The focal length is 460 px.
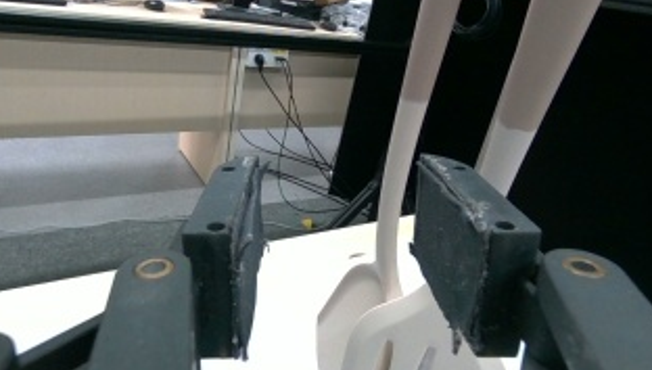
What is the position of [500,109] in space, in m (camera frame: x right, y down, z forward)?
(0.070, -0.030, 0.184)

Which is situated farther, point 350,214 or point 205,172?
point 205,172

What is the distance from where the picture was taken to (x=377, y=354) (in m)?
0.233

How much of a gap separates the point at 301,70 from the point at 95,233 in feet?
3.355

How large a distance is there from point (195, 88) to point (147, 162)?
723 mm

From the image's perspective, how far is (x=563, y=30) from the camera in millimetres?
158

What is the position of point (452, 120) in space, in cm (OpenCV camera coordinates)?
(42.8, -22.2, 155.8)

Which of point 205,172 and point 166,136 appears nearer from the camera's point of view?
point 205,172

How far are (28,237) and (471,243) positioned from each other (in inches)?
71.51

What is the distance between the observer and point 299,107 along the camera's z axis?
76.90 inches

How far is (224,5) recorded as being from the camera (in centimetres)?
204.0

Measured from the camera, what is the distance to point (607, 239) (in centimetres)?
120.4

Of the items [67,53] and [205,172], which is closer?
[67,53]

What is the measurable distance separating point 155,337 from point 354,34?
6.690 feet

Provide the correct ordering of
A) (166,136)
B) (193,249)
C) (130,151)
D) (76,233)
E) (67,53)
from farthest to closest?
(166,136) > (130,151) > (76,233) > (67,53) > (193,249)

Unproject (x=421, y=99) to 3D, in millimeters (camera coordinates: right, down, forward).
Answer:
(44, -40, 210)

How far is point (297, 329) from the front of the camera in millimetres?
449

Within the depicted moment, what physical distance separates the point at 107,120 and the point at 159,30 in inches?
27.21

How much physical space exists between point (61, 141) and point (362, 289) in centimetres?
241.8

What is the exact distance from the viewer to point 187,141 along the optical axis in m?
2.326

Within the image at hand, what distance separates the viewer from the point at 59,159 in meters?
2.087

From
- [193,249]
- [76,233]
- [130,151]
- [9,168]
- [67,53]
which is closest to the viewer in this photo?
[193,249]

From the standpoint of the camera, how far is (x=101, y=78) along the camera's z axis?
150.7cm
